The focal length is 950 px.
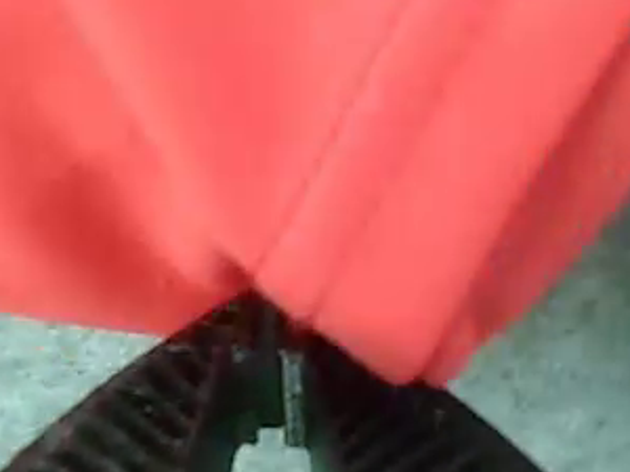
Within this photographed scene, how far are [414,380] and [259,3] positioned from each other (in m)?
0.05

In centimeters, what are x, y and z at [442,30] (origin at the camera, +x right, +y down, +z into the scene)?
(1.4, -2.2, 10.2)

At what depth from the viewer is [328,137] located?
0.364 feet

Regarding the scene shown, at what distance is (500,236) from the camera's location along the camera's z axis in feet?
0.37

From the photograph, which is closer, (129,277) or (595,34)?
(595,34)

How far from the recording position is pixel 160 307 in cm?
12.8

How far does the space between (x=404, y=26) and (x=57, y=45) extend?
1.63 inches

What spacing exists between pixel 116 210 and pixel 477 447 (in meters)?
0.05

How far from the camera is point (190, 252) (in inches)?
4.91

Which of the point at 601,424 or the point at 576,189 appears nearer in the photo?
the point at 576,189

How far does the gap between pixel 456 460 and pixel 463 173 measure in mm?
32

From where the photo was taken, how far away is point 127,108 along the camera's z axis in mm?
115

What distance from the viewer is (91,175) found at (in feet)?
0.40

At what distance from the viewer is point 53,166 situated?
0.12 m

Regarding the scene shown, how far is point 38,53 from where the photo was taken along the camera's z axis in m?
0.11

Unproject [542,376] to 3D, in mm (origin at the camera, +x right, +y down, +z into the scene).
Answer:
(31, 19, 131)

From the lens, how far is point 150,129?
0.11 m

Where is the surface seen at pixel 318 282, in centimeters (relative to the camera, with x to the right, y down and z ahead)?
(0.0, 0.6, 11.8)

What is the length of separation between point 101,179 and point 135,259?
1.2 centimetres

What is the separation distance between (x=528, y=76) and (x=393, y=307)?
32 mm

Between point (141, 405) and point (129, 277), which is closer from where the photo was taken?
point (141, 405)
